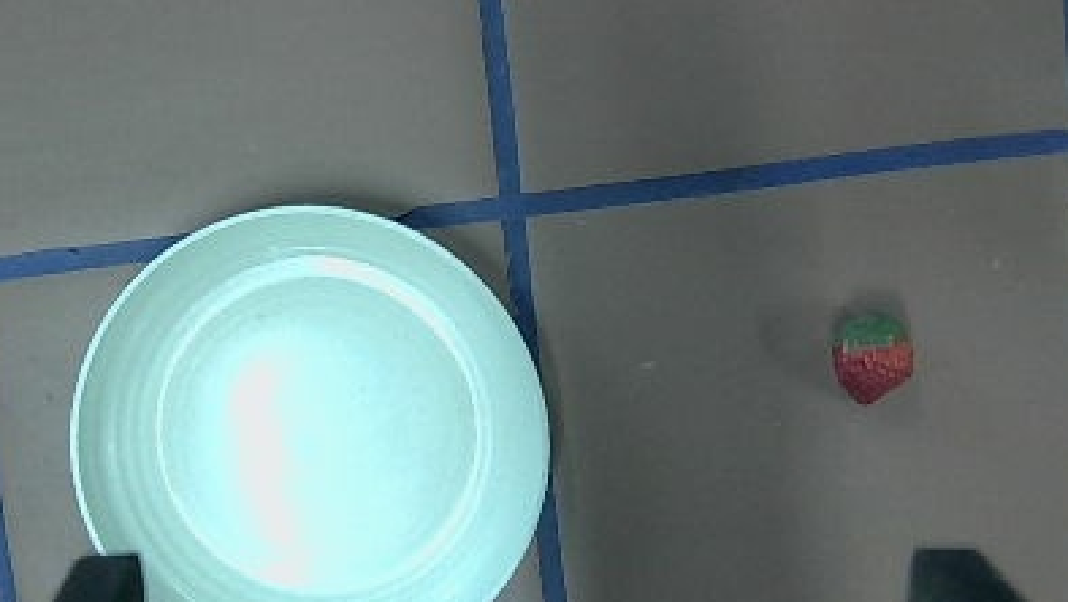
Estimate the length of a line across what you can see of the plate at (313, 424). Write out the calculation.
Actual span ≈ 19.4 cm
Edge pixels: (71, 443), (548, 443)
Span in the image = 548 − 71 = 477 px
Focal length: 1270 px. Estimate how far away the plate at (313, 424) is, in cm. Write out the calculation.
Depth = focal length × actual span / span in the image = 1270 × 19.4 / 477 = 51.7 cm
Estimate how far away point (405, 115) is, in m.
0.527
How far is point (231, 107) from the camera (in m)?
0.529
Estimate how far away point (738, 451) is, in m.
0.537
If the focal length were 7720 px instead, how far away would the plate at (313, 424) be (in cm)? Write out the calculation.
Depth = focal length × actual span / span in the image = 7720 × 19.4 / 477 = 314.0 cm
